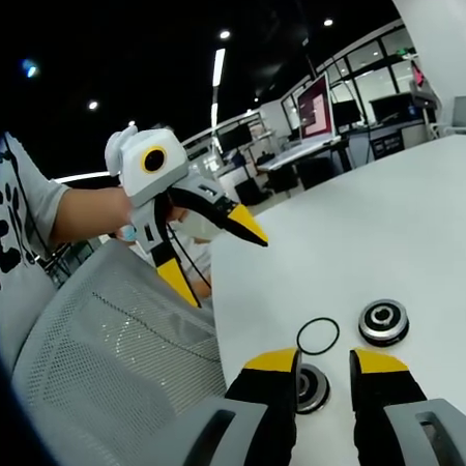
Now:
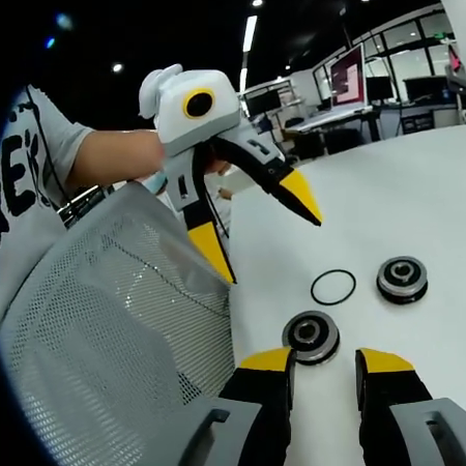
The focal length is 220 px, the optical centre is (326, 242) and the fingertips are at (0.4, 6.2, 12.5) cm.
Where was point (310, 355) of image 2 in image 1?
[303, 406]
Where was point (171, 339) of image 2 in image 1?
[169, 389]
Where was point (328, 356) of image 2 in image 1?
[321, 403]
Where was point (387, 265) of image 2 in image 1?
[367, 311]
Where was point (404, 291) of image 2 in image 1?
[387, 335]
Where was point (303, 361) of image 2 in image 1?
[299, 412]
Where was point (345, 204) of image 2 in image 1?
[321, 245]
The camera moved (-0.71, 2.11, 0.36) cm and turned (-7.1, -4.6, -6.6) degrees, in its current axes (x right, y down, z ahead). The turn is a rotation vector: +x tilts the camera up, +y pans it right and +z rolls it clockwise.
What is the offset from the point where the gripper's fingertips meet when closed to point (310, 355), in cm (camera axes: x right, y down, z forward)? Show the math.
Match in image 1: (303, 406)
Lens distortion: too large to triangulate
Depth by eye ≈ 13.5 cm
Right of the camera ≈ -1.1 cm
Down from the camera ≈ 7.7 cm
Offset = (right, down, depth) − fingertips = (-1.1, 7.7, 13.5) − (0.4, 6.2, 12.5) = (-1.5, 1.5, 1.0) cm
If I closed now, would that point be between the fingertips? maybe
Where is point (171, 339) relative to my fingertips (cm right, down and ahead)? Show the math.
Match in image 1: (169, 389)
Lens distortion: too large to triangulate
Depth by eye ≈ 15.0 cm
Right of the camera ≈ -14.1 cm
Down from the camera ≈ 8.8 cm
Offset = (right, down, depth) − fingertips = (-14.1, 8.8, 15.0) − (0.4, 6.2, 12.5) = (-14.5, 2.6, 2.5) cm
If I closed now, would that point be between the fingertips? no
